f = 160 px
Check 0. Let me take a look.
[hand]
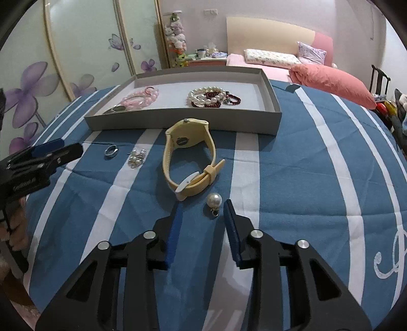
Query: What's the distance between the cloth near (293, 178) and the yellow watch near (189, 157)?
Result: It comes to 11.5cm.
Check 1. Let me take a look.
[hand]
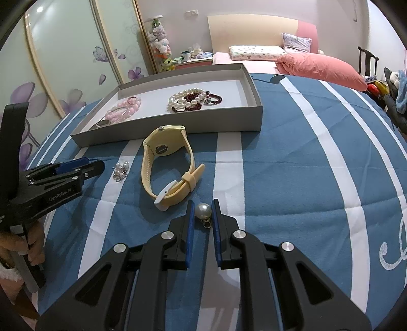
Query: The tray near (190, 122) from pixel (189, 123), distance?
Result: I get 0.3cm.
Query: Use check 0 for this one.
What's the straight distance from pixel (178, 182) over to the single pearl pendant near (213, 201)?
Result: The distance is about 4.5cm.
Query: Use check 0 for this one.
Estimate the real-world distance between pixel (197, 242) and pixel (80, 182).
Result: Somewhere around 17.6cm.
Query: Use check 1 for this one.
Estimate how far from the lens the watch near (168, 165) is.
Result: 16.8cm or so.
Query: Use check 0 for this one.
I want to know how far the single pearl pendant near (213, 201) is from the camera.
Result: The camera is 12.8cm from the single pearl pendant near (213, 201).
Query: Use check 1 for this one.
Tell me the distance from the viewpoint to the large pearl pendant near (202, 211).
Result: Estimated at 11.8cm.
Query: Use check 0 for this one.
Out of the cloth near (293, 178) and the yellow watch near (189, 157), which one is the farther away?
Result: Farther: the yellow watch
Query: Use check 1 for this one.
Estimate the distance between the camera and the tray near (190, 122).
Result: 17.8cm.
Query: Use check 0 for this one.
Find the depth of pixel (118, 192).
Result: Its depth is about 15.1cm.
